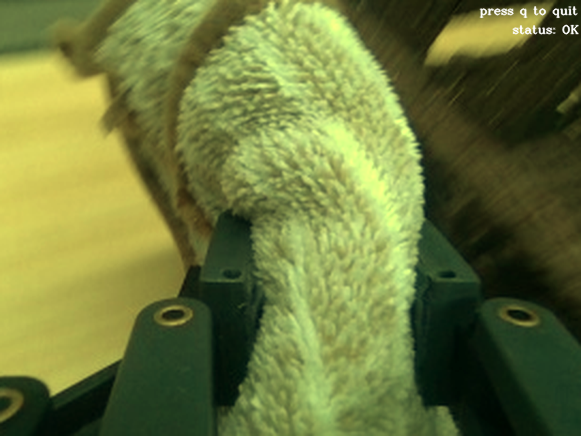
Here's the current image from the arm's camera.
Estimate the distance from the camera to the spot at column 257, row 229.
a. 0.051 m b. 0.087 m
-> b
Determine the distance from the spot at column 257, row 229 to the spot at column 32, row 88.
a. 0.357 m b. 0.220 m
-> b
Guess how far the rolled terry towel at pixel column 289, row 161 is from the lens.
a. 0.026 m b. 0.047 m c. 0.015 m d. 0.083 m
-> d
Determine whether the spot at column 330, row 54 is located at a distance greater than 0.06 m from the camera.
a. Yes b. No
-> a
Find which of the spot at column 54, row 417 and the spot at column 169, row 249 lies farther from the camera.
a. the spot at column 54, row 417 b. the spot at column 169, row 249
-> b
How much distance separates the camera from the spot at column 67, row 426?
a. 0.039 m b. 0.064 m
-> b
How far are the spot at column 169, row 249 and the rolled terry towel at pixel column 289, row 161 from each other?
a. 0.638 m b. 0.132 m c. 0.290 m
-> b
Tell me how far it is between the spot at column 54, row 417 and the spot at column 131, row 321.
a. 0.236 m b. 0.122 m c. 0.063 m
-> b
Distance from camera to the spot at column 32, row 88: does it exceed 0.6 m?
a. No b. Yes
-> a
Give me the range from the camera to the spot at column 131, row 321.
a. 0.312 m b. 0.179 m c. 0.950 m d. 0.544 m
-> b
